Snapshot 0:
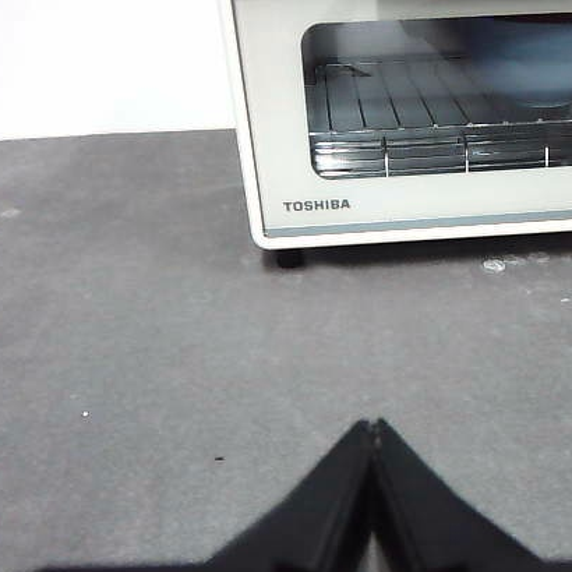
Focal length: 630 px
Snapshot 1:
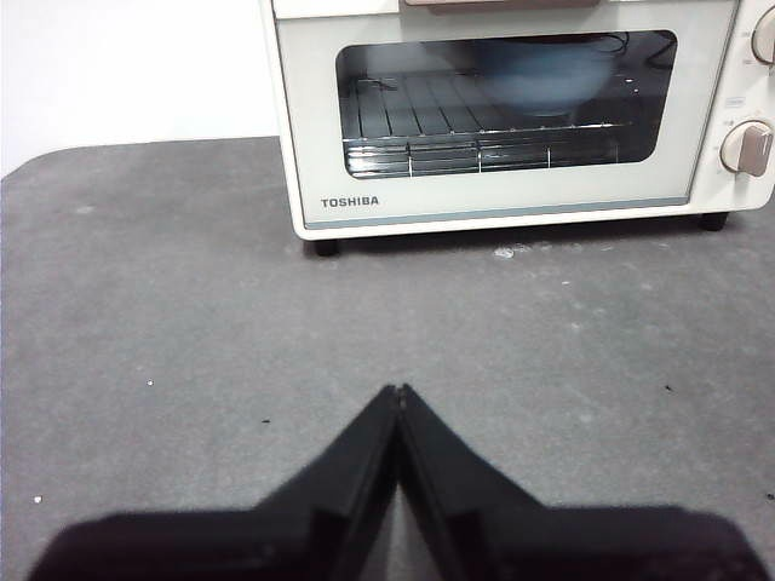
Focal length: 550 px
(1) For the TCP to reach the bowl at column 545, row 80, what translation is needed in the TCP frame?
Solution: right by 10 cm, up by 7 cm, forward by 28 cm
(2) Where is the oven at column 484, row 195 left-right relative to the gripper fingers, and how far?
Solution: right by 6 cm
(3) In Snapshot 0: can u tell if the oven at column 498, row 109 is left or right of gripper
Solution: right
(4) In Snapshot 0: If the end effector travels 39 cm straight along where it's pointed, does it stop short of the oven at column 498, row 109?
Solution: nope
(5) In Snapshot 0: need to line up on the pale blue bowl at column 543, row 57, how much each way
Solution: right by 10 cm, up by 8 cm
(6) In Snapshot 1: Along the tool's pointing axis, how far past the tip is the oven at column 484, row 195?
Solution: 30 cm
